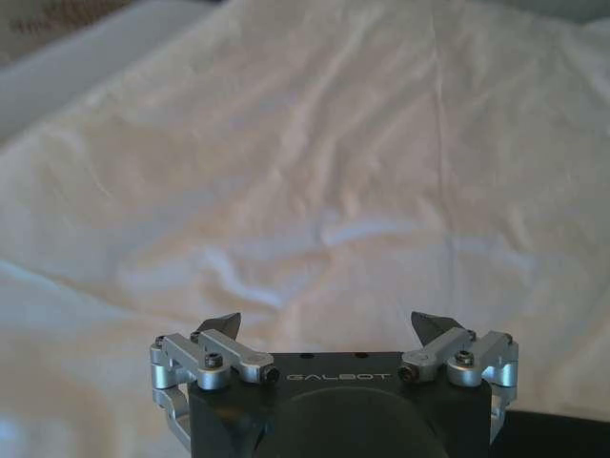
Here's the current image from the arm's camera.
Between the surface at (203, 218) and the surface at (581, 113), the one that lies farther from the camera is the surface at (581, 113).
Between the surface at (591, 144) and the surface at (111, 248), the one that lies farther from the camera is the surface at (591, 144).
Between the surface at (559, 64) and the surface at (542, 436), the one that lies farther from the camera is the surface at (559, 64).
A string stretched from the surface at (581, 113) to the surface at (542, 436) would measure 0.639 meters.
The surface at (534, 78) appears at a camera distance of 0.766 meters.
